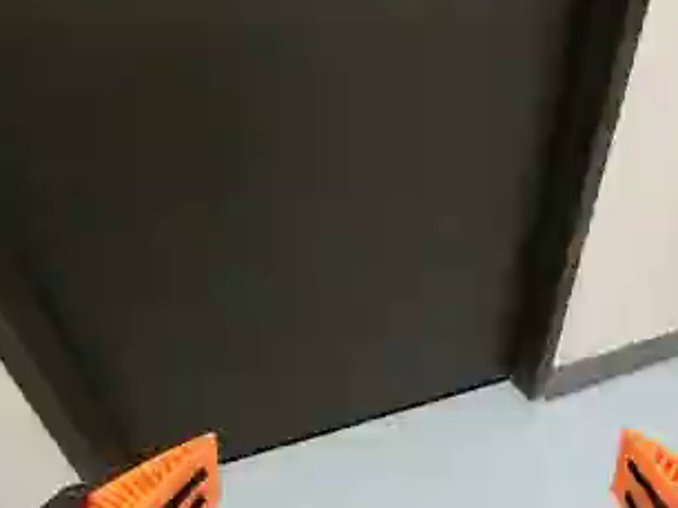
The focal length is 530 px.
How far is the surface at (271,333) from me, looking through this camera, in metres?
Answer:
The camera is 0.992m from the surface at (271,333).
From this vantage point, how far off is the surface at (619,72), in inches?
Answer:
About 31.8in.
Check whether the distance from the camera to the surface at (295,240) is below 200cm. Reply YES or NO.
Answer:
YES
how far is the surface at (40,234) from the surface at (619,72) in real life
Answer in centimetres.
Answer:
It's about 87.4cm.
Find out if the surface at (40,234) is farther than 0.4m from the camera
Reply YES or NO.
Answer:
YES
